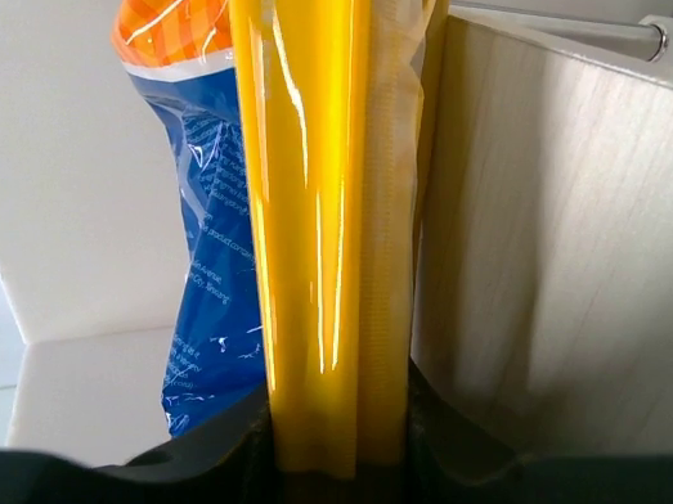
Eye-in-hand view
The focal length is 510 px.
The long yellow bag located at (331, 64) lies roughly 3.4 in from the fingertips.
